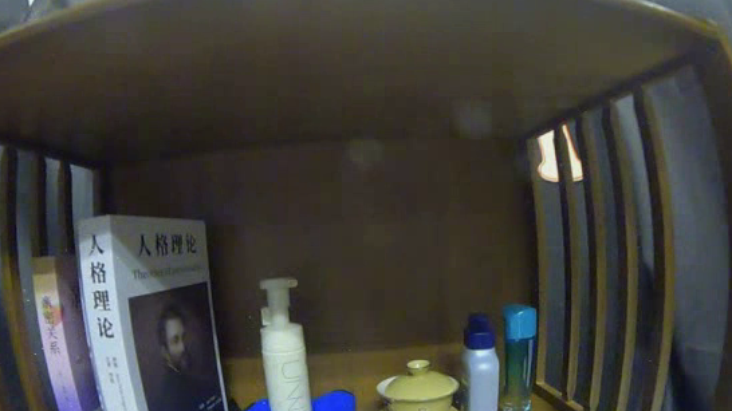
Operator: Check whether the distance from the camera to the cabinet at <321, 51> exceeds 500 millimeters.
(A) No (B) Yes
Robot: (A)
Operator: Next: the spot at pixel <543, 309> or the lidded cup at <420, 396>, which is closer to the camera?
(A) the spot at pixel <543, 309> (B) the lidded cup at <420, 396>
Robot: (B)
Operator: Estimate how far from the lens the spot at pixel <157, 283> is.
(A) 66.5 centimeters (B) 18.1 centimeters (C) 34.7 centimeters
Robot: (C)
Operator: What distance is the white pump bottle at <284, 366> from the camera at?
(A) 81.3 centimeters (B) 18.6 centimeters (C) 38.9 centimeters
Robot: (C)
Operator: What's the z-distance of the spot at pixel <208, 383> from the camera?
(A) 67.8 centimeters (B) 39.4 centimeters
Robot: (B)
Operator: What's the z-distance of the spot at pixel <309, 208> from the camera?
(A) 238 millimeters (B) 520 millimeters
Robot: (B)
